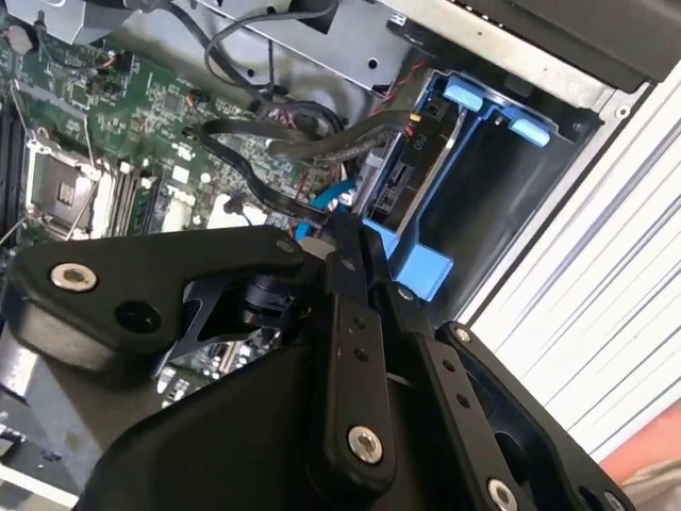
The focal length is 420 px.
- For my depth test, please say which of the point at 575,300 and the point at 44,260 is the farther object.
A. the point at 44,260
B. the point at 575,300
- B
